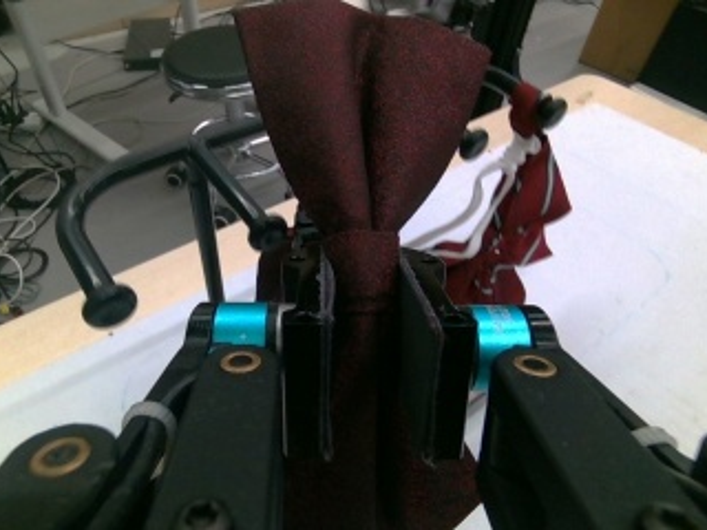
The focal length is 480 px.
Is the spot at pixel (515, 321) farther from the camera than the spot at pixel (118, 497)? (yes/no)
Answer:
Yes.
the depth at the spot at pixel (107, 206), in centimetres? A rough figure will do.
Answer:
133 cm.
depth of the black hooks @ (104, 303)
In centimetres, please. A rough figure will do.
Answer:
12 cm.
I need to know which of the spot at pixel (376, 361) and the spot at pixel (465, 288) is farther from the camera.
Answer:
The spot at pixel (465, 288).
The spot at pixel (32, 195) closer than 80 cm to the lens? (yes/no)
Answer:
No.
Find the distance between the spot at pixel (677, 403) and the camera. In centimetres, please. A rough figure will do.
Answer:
33 cm.
